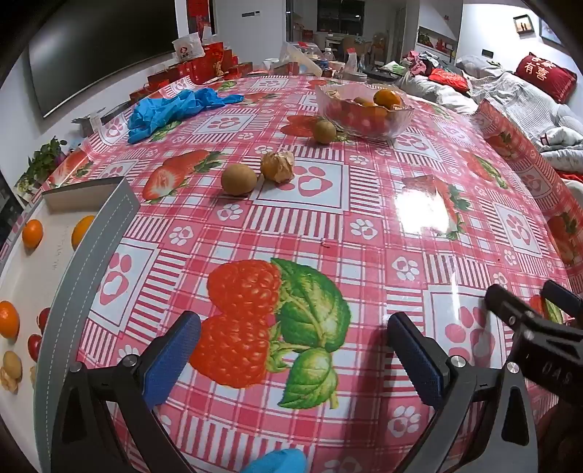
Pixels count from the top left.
the spot at (273, 310) observed depth: 119 mm
farther of the spot at (203, 81) and the spot at (211, 412): the spot at (203, 81)
depth reading for the spot at (459, 298): 118 mm
distance from camera to the spot at (380, 138): 228 mm
